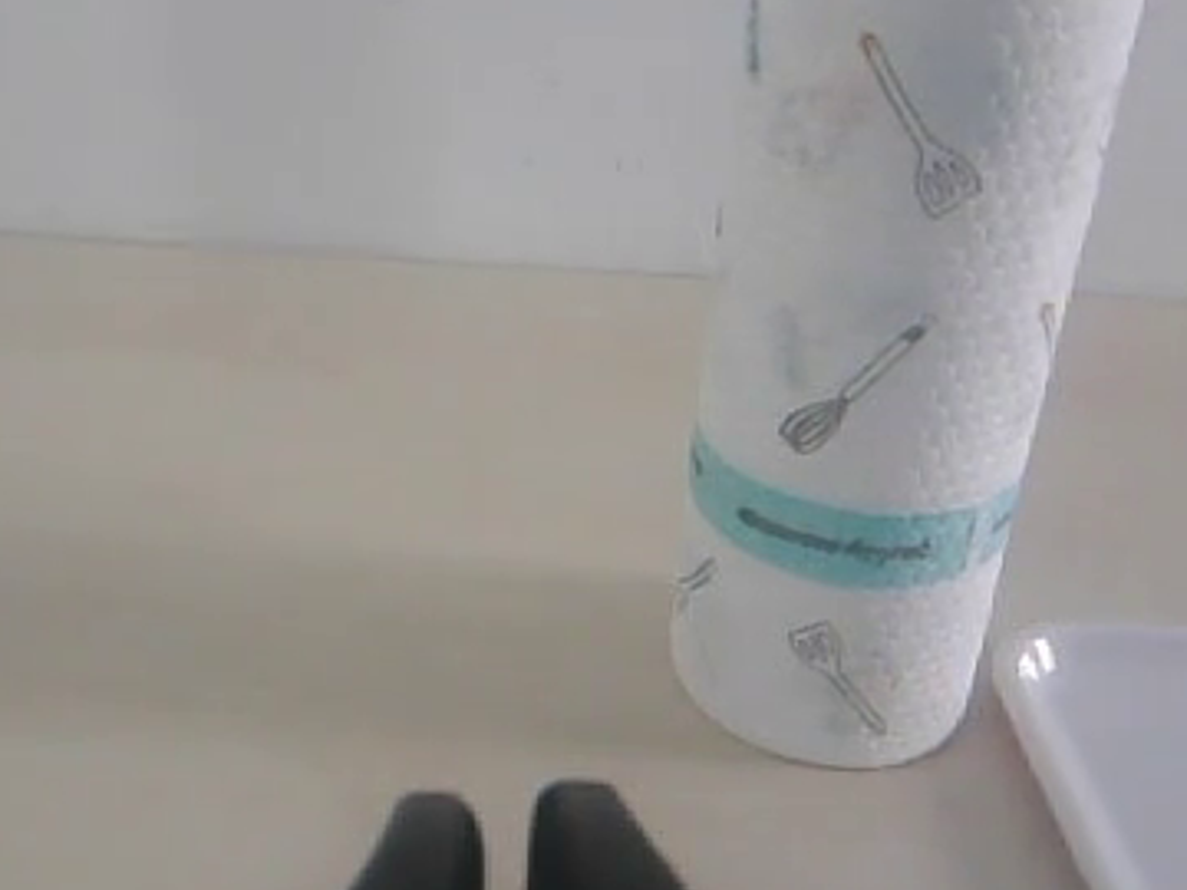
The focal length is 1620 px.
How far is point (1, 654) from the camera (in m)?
0.44
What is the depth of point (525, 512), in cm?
52.1
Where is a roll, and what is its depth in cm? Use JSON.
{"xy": [908, 321], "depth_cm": 35.1}
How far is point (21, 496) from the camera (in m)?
0.51
